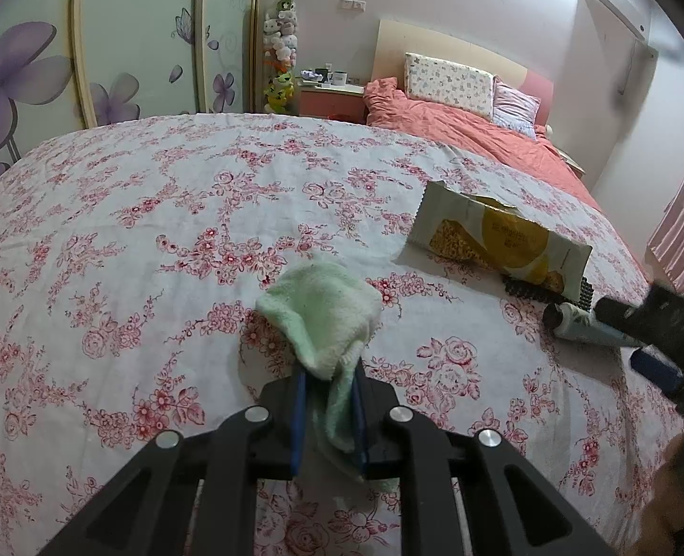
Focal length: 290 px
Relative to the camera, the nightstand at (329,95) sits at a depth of 64.3 inches.
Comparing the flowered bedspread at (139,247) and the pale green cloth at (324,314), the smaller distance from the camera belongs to the pale green cloth.
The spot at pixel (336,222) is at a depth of 7.8 inches.
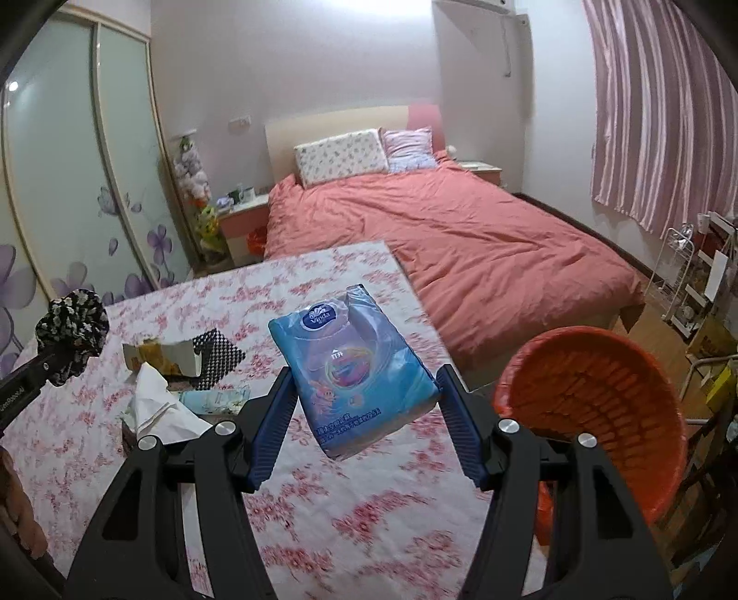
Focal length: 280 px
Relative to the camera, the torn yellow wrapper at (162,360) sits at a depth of 11.2 inches.
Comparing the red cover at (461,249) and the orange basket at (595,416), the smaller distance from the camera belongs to the orange basket.
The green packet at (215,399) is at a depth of 9.9 inches.
